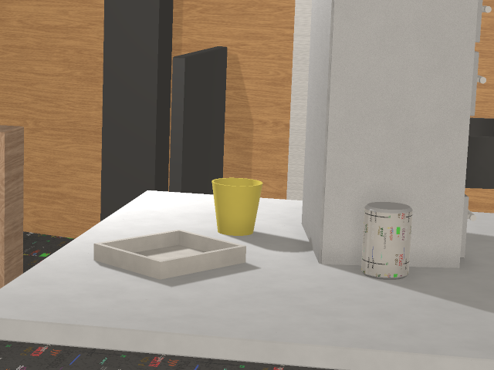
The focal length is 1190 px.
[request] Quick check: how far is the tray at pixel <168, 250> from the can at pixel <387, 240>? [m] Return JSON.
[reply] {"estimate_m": 0.37}
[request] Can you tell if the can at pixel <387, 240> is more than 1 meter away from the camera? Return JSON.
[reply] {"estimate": true}
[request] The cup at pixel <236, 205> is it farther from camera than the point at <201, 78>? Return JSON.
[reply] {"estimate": false}
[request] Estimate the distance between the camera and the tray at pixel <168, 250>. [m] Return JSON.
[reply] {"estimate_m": 1.96}
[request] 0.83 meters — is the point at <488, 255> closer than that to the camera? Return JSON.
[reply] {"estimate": false}
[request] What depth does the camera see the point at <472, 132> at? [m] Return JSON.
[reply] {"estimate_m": 2.20}
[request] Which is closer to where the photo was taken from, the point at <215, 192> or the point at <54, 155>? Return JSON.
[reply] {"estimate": "point at <215, 192>"}
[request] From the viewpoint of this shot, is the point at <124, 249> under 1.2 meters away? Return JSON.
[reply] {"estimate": false}
